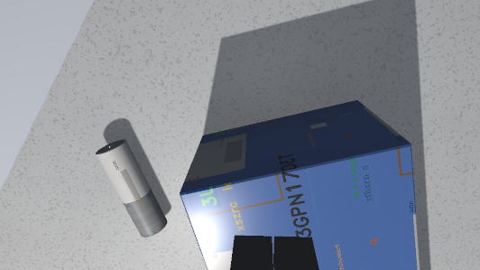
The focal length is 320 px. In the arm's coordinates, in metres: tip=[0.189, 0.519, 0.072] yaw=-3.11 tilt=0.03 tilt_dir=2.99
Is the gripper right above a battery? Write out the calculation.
Battery: at (132, 187)
Where the gripper would land: (268, 198)
Offset right in the picture ≈ -0.088 m
Offset up in the picture ≈ -0.029 m (measured in the arm's xy plane; from this camera angle, the point appears above the landing spot)
Picture right, in the arm's axes = (cos(yaw), sin(yaw)) = (cos(-3.11), sin(-3.11)) = (-1.000, -0.032)
Picture up, in the arm's axes = (-sin(yaw), cos(yaw)) = (0.032, -1.000)
Move = offset right · picture right + offset up · picture up = -0.088 · (-1.000, -0.032) + (-0.029) · (0.032, -1.000) = (0.087, 0.032) m
Target = tip + move = (0.189, 0.519) + (0.087, 0.032) = (0.276, 0.551) m
Distance to move = √(0.087² + 0.032²) = 0.093 m
Lined up (within 0.02 m)? 0.093 ≥ 0.02, so no
